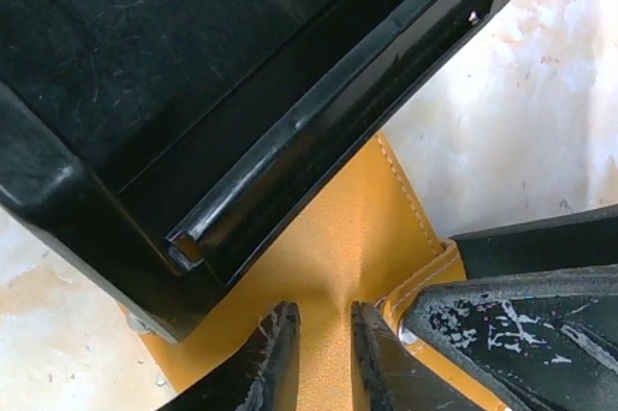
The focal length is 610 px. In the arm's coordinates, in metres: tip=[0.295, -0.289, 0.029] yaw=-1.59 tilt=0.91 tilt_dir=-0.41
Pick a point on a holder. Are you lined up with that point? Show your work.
Holder: at (348, 239)
Where the gripper would land if it went straight down: (310, 314)
Gap right in the picture: about 0.011 m
Gap up in the picture: about 0.018 m
Picture right, in the arm's axes = (cos(yaw), sin(yaw)) = (cos(-1.59), sin(-1.59)) = (-0.019, -1.000)
Picture up, in the arm's axes = (-sin(yaw), cos(yaw)) = (1.000, -0.019)
Move = gap right * picture right + gap up * picture up = 0.011 * (-0.019, -1.000) + 0.018 * (1.000, -0.019) = (0.018, -0.011) m
New position = tip + move = (0.295, -0.289) + (0.018, -0.011) = (0.313, -0.300) m
Length of the move = sqrt(0.018^2 + (-0.011)^2) = 0.021 m
Lined up (within 0.02 m)? 0.021 >= 0.02, so no
